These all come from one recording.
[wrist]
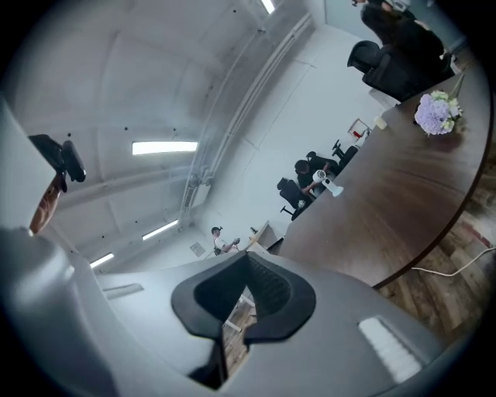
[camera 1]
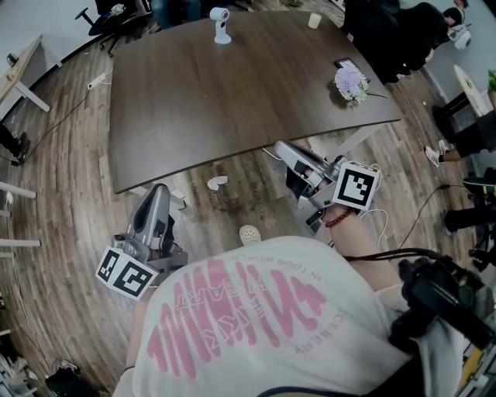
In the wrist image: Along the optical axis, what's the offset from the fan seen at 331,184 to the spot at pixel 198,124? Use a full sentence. From the viewpoint, the spot at pixel 198,124 is farther than the fan seen at 331,184 by approximately 7.0 ft.
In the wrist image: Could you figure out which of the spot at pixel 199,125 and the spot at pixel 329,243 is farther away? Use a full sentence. Comparing the spot at pixel 199,125 with the spot at pixel 329,243, the object at greater depth is the spot at pixel 199,125.
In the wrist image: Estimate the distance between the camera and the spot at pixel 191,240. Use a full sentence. From the lens, the spot at pixel 191,240 is about 15.2 ft away.
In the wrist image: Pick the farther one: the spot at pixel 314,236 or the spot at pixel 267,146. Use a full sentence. Looking at the spot at pixel 314,236 and the spot at pixel 267,146, the one further back is the spot at pixel 267,146.
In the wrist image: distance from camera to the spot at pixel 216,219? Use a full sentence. The distance between the lens and the spot at pixel 216,219 is 14.4 ft.
